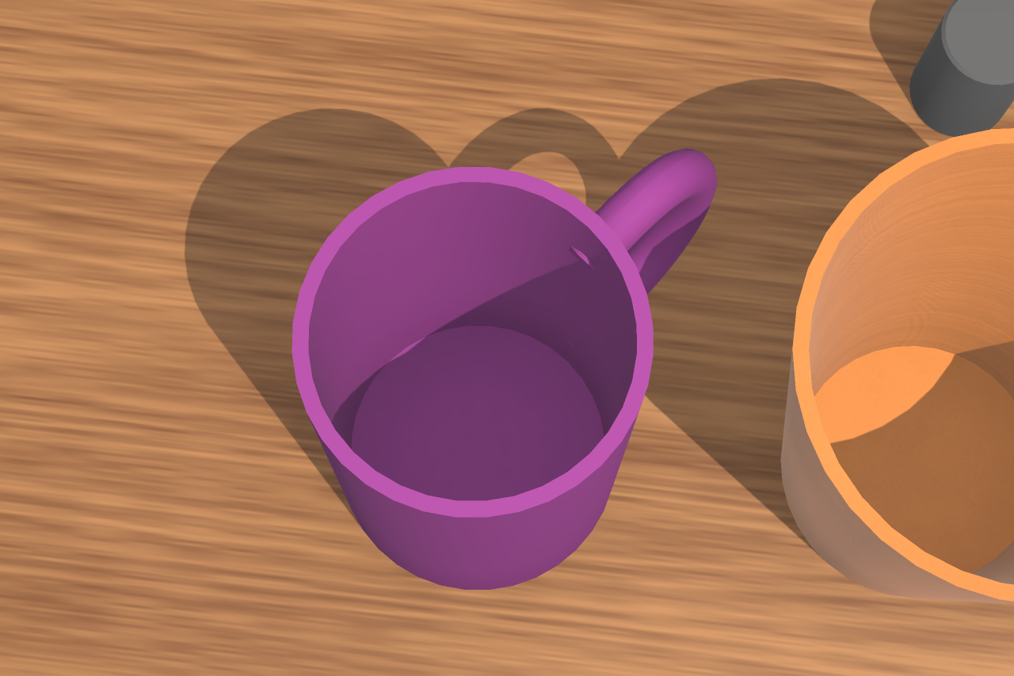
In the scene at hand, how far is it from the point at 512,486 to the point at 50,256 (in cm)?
12.7

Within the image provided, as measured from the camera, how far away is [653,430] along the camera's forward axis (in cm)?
47.4

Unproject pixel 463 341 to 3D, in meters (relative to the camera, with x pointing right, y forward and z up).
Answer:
(-0.010, 0.475, -0.001)

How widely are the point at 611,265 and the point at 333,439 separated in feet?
0.20

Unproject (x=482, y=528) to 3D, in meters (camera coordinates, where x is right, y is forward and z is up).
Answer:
(-0.004, 0.367, -0.035)

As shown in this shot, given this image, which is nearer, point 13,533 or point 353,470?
point 353,470

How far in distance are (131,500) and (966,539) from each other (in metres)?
0.20

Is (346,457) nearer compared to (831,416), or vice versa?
(346,457)

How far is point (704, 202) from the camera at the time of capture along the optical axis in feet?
1.37

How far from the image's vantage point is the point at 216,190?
488 mm

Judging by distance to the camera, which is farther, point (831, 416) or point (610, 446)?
point (831, 416)

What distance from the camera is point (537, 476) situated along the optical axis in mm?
467

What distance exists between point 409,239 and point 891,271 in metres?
0.11

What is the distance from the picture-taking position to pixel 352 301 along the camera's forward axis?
1.319ft

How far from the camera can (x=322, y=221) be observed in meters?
0.49

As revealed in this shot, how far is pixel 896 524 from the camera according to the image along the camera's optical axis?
0.47 metres

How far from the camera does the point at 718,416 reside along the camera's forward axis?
47.5cm
